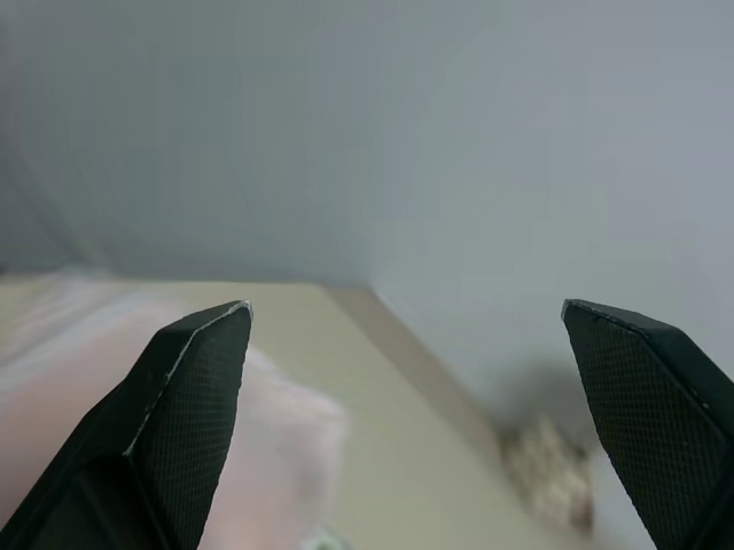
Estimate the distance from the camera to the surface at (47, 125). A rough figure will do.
approximately 84 cm
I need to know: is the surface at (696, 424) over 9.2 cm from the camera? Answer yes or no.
no
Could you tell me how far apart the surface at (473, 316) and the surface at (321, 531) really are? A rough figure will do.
approximately 58 cm
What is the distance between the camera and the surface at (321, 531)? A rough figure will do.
approximately 28 cm
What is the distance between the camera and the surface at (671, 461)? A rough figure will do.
approximately 7 cm
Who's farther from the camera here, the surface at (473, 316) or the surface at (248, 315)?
the surface at (473, 316)
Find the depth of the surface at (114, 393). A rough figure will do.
approximately 6 cm
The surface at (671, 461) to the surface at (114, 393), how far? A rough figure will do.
approximately 8 cm
